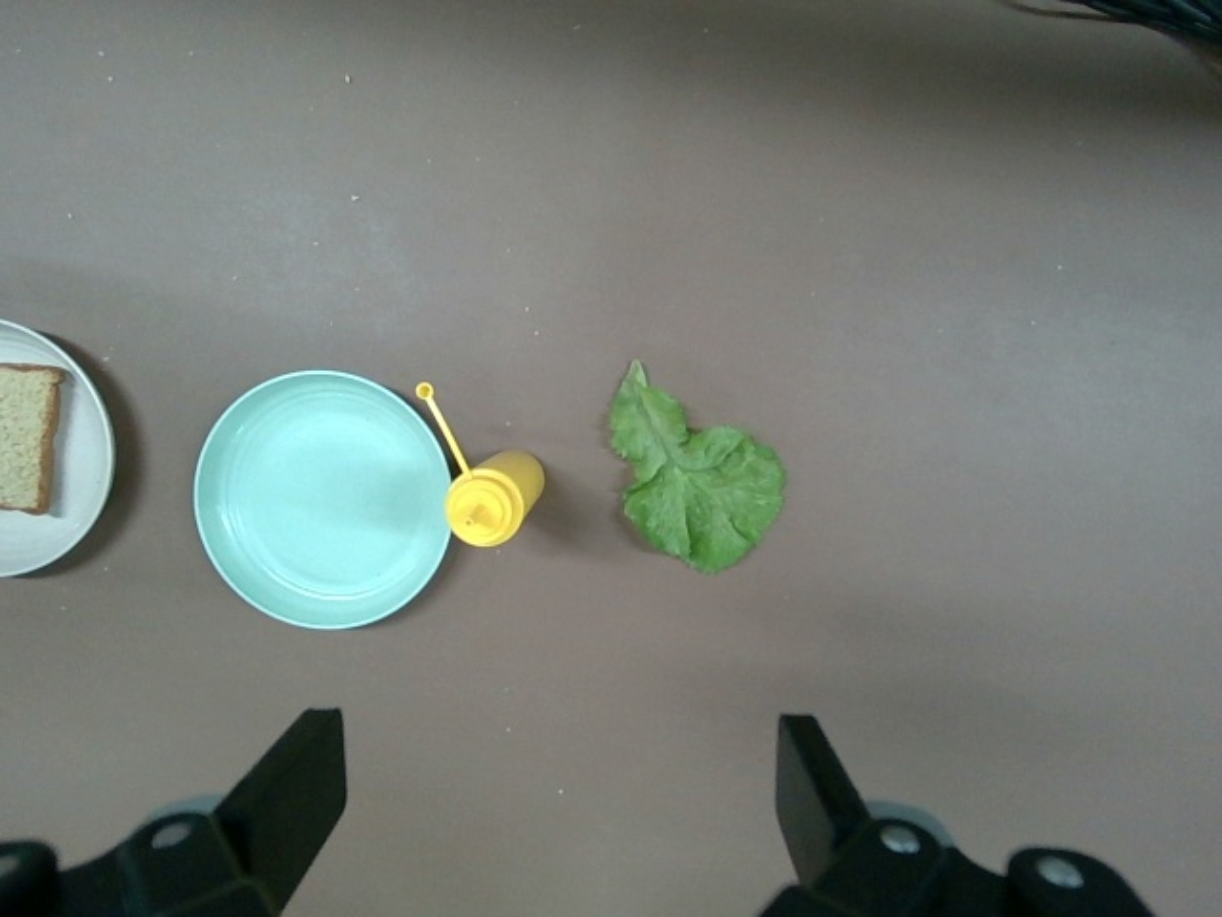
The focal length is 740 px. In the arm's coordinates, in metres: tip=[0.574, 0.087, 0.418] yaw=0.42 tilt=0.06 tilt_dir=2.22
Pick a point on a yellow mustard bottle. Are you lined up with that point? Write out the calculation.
Yellow mustard bottle: pixel (493, 499)
Spot straight below the gripper: (604, 505)
Gap right in the image ≈ -0.061 m
Gap up in the image ≈ 0.023 m
Image right, in the arm's axes = (cos(yaw), sin(yaw)) = (cos(0.42), sin(0.42)) = (0.913, 0.408)
Image up, in the arm's axes = (-sin(yaw), cos(yaw)) = (-0.408, 0.913)
Move = gap right * image right + gap up * image up = -0.061 * (0.913, 0.408) + 0.023 * (-0.408, 0.913) = (-0.065, -0.004) m
Target = tip + move = (0.574, 0.087) + (-0.065, -0.004) = (0.509, 0.083) m
Length of the move = sqrt((-0.065)^2 + (-0.004)^2) = 0.065 m
Lined up (within 0.02 m)? 0.065 >= 0.02, so no
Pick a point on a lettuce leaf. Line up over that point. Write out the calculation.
Lettuce leaf: pixel (701, 484)
Spot straight below the gripper: (604, 505)
Gap right in the image ≈ 0.074 m
Gap up in the image ≈ 0.017 m
Image right, in the arm's axes = (cos(yaw), sin(yaw)) = (cos(0.42), sin(0.42)) = (0.913, 0.408)
Image up, in the arm's axes = (-sin(yaw), cos(yaw)) = (-0.408, 0.913)
Move = gap right * image right + gap up * image up = 0.074 * (0.913, 0.408) + 0.017 * (-0.408, 0.913) = (0.061, 0.046) m
Target = tip + move = (0.574, 0.087) + (0.061, 0.046) = (0.635, 0.133) m
Length of the move = sqrt(0.061^2 + 0.046^2) = 0.076 m
Lined up before the move (within 0.02 m)? 0.076 >= 0.02, so no
